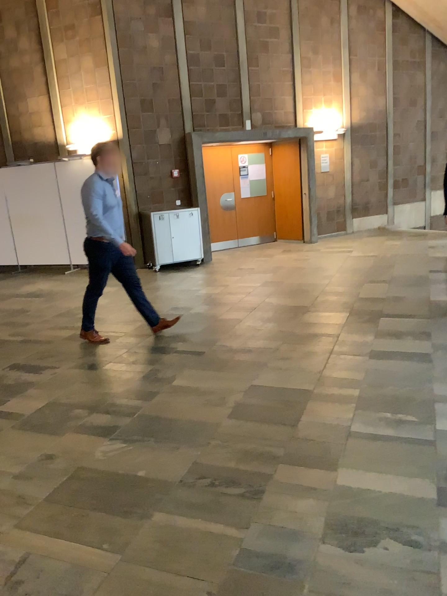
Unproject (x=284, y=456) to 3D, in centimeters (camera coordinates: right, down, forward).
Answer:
(32, 86, 266)

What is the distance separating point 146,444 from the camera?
2885 millimetres

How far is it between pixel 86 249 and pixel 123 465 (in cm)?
242

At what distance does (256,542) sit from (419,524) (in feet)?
2.28

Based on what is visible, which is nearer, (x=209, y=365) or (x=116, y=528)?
(x=116, y=528)

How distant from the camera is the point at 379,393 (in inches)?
129

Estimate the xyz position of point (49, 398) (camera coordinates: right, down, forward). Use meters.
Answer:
(-1.28, 0.74, 3.62)

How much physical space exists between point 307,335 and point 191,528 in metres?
2.57

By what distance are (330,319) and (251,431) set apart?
2.18 m

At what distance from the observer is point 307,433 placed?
9.41ft

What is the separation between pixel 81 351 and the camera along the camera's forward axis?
4.56m

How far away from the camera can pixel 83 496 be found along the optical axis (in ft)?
8.05

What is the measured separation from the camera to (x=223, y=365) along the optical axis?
3.97m

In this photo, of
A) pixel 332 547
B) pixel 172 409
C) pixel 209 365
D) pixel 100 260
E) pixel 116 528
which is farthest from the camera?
pixel 100 260

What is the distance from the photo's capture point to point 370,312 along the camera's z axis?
498cm

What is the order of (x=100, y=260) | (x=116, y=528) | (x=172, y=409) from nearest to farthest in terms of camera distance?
(x=116, y=528)
(x=172, y=409)
(x=100, y=260)

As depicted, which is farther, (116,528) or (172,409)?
(172,409)

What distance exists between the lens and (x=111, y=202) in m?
4.42

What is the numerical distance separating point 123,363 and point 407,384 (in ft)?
7.43

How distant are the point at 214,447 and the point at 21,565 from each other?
112cm

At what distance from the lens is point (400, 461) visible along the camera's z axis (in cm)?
252

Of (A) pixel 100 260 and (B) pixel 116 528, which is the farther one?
(A) pixel 100 260

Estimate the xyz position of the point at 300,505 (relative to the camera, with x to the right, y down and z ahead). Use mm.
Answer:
(345, 950, 2254)
